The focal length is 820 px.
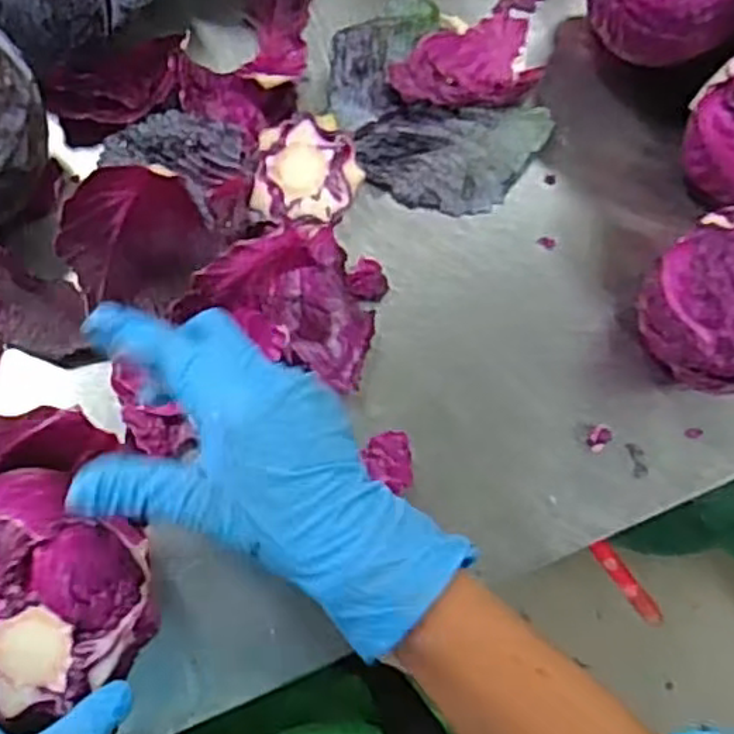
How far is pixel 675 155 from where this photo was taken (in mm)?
613

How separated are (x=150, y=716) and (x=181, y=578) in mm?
79

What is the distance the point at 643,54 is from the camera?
1.917 feet

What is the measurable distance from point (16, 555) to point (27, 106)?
0.812 ft

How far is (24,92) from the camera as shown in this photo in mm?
423

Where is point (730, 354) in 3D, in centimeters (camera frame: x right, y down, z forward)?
(18.7, -0.7, 51.2)

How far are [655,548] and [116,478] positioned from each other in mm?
1002

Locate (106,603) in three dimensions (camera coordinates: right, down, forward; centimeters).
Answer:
(-12.2, 10.9, 36.2)

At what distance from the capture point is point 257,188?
53.1 centimetres

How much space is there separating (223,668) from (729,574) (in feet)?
3.890

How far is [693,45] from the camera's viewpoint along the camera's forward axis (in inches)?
22.37

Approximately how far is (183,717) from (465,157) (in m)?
0.389

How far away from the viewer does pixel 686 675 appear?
55.04 inches

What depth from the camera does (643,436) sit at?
1.846 feet

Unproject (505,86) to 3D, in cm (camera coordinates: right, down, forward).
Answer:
(8.4, -19.0, 59.4)

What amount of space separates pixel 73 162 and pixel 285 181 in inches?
5.49

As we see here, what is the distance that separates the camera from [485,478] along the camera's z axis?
1.746 feet

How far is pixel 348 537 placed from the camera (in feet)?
1.112
